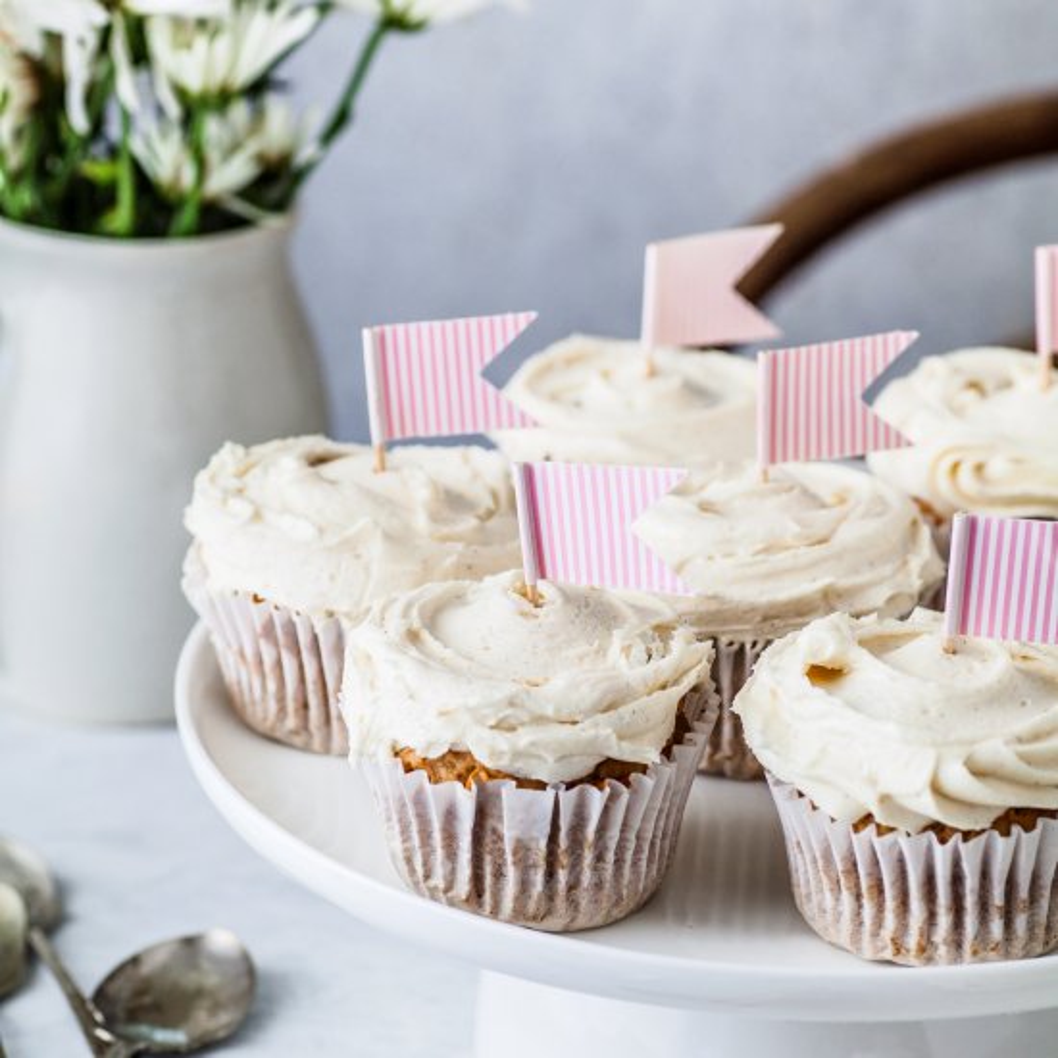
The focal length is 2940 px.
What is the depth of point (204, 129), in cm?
71.9
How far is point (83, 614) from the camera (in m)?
0.747
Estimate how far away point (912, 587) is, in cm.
64.3
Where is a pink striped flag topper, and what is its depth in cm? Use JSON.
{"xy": [591, 524], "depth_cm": 57.8}
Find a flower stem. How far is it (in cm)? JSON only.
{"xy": [349, 95], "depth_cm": 76.0}
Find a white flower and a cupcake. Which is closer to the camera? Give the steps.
White flower: at (224, 149), depth: about 73.3 cm
Cupcake: at (528, 743), depth: about 56.4 cm
Compare the depths: 56.4 < 73.3
Answer: cupcake
